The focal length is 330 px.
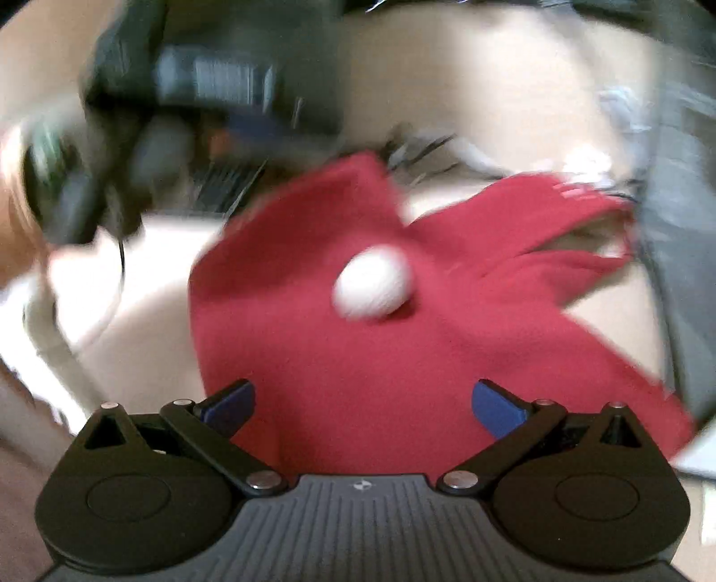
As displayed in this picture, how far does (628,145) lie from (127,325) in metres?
0.66

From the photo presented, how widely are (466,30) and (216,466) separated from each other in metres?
0.53

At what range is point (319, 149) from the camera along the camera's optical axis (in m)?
0.36

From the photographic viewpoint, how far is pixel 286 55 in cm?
29.8

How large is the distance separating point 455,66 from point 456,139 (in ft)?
0.39

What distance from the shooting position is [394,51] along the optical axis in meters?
0.39

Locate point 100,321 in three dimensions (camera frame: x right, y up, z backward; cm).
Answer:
(-32.6, -1.4, -31.2)

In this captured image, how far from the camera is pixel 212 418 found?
3.72 inches

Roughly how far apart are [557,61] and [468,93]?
0.15 meters

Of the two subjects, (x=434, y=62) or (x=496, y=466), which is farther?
(x=434, y=62)

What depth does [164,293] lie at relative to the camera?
0.34 metres

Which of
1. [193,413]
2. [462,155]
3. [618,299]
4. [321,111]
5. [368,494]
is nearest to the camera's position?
[368,494]

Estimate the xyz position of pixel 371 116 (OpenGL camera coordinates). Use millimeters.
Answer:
(8, 314, -477)

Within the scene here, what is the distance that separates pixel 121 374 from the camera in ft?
0.81

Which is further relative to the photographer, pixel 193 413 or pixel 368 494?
pixel 193 413

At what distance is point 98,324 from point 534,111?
63.9 cm

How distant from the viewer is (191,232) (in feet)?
1.50

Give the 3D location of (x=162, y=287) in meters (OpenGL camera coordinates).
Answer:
(-0.247, 0.027, -0.350)

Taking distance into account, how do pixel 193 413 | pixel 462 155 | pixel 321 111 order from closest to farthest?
pixel 193 413
pixel 321 111
pixel 462 155

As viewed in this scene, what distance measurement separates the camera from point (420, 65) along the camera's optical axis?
39.4cm

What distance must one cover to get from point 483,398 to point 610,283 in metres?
0.25

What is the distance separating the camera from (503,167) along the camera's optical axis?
0.45 metres

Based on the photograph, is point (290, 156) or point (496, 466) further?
point (290, 156)
